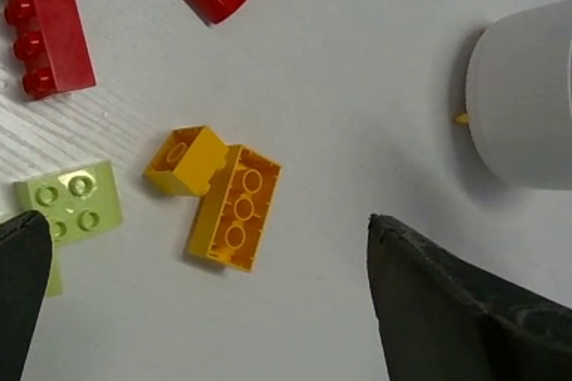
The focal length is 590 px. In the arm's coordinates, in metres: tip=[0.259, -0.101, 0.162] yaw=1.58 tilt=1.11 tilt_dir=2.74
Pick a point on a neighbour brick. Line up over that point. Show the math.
Neighbour brick: at (42, 20)
Spot straight below the gripper: (12, 217)
Offset right in the picture: about -0.001 m
Offset up in the picture: about 0.084 m
Picture right, in the arm's axes = (cos(yaw), sin(yaw)) = (cos(1.58), sin(1.58)) = (-0.009, 1.000)
Picture up, in the arm's axes = (-sin(yaw), cos(yaw)) = (-1.000, -0.009)
Move = offset right * picture right + offset up * picture up = -0.001 * (-0.009, 1.000) + 0.084 * (-1.000, -0.009) = (-0.084, -0.002) m
Goal = tip + move = (0.259, -0.101) + (-0.084, -0.002) = (0.175, -0.103) m
Length of the move = sqrt((-0.084)^2 + (-0.002)^2) = 0.084 m
Lined up to begin with (within 0.02 m)? 0.084 >= 0.02, so no
